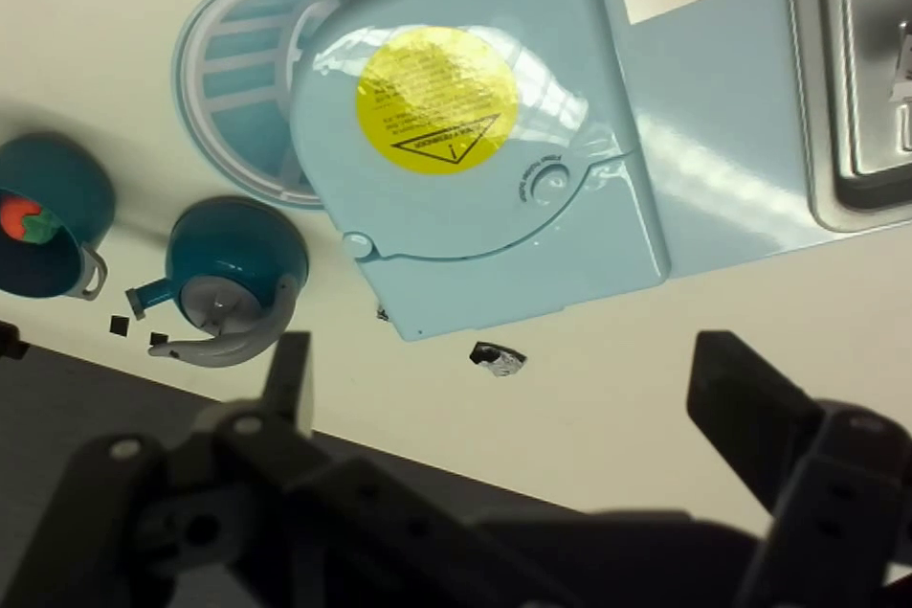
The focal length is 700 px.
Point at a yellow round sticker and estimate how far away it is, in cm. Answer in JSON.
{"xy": [437, 101], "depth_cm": 28.1}
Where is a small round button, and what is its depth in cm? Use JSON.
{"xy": [547, 190], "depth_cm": 30.0}
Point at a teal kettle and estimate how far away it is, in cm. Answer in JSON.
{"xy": [233, 281], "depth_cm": 55.9}
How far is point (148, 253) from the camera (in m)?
0.640
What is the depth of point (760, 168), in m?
0.288
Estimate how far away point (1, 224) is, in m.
0.578
